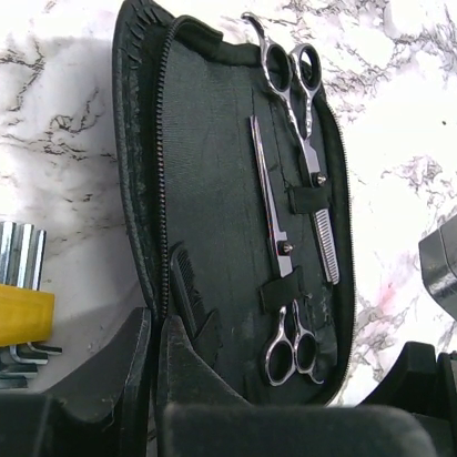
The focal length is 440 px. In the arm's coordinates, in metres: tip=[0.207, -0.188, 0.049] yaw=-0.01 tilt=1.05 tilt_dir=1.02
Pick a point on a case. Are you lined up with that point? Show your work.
Case: pixel (188, 88)
Going straight down, the gripper lands at: (96, 316)
Gap right in the picture ~ 0.041 m
Gap up in the picture ~ 0.099 m
Picture right, in the arm's axes = (cos(yaw), sin(yaw)) = (cos(-0.01), sin(-0.01)) = (1.000, -0.010)
Picture up, in the arm's axes = (-sin(yaw), cos(yaw)) = (0.010, 1.000)
Move = gap right * picture right + gap up * picture up = 0.041 * (1.000, -0.010) + 0.099 * (0.010, 1.000) = (0.042, 0.099) m
Goal = tip + move = (0.207, -0.188) + (0.042, 0.099) = (0.249, -0.089) m
Distance to move = sqrt(0.042**2 + 0.099**2) = 0.108 m
Lined up (within 0.02 m)? 0.108 >= 0.02, so no
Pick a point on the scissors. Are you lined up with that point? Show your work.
Scissors: pixel (288, 355)
Going straight down, the gripper lands at: (96, 316)
Gap right in the picture ~ 0.117 m
Gap up in the picture ~ -0.032 m
Picture right, in the arm's axes = (cos(yaw), sin(yaw)) = (cos(-0.01), sin(-0.01)) = (1.000, -0.010)
Picture up, in the arm's axes = (-sin(yaw), cos(yaw)) = (0.010, 1.000)
Move = gap right * picture right + gap up * picture up = 0.117 * (1.000, -0.010) + (-0.032) * (0.010, 1.000) = (0.117, -0.033) m
Goal = tip + move = (0.207, -0.188) + (0.117, -0.033) = (0.324, -0.221) m
Distance to move = sqrt(0.117**2 + (-0.033)**2) = 0.122 m
Lined up (within 0.02 m)? 0.122 >= 0.02, so no
